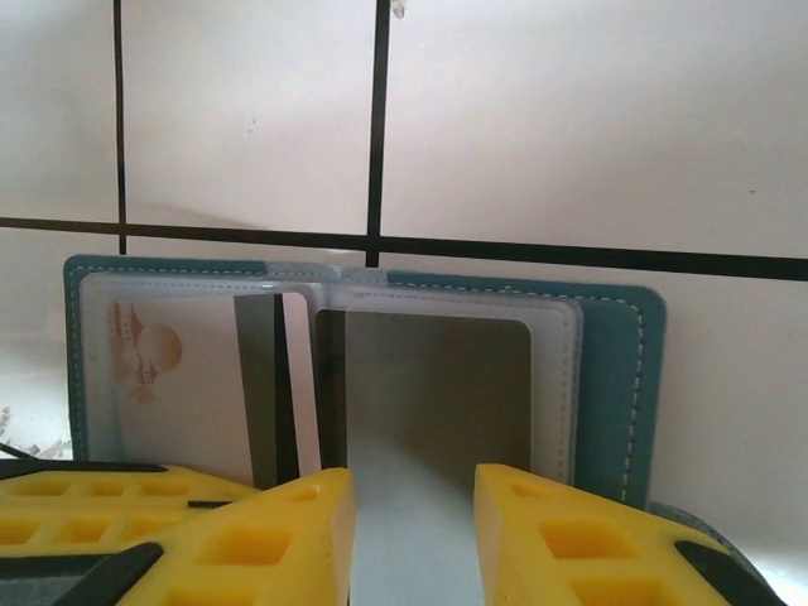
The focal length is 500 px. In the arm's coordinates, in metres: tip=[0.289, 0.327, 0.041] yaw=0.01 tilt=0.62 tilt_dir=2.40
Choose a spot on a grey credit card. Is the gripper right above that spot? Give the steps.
Grey credit card: pixel (428, 366)
Where the gripper would land: (454, 459)
Error right in the image: about -0.006 m
Error up in the image: about 0.020 m
Image right, in the arm's axes = (cos(yaw), sin(yaw)) = (cos(0.01), sin(0.01)) = (1.000, 0.010)
Image up, in the arm's axes = (-sin(yaw), cos(yaw)) = (-0.010, 1.000)
Move = error right * image right + error up * image up = -0.006 * (1.000, 0.010) + 0.020 * (-0.010, 1.000) = (-0.006, 0.020) m
Target = tip + move = (0.289, 0.327) + (-0.006, 0.020) = (0.283, 0.347) m
Distance to move = sqrt((-0.006)^2 + 0.020^2) = 0.021 m
Lined up (within 0.02 m)? 0.021 >= 0.02, so no
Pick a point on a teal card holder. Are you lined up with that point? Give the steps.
Teal card holder: pixel (619, 379)
Where the gripper would land: (454, 459)
Error right in the image: about 0.033 m
Error up in the image: about 0.019 m
Image right, in the arm's axes = (cos(yaw), sin(yaw)) = (cos(0.01), sin(0.01)) = (1.000, 0.010)
Image up, in the arm's axes = (-sin(yaw), cos(yaw)) = (-0.010, 1.000)
Move = error right * image right + error up * image up = 0.033 * (1.000, 0.010) + 0.019 * (-0.010, 1.000) = (0.033, 0.019) m
Target = tip + move = (0.289, 0.327) + (0.033, 0.019) = (0.322, 0.346) m
Distance to move = sqrt(0.033^2 + 0.019^2) = 0.038 m
Lined up (within 0.02 m)? 0.038 >= 0.02, so no
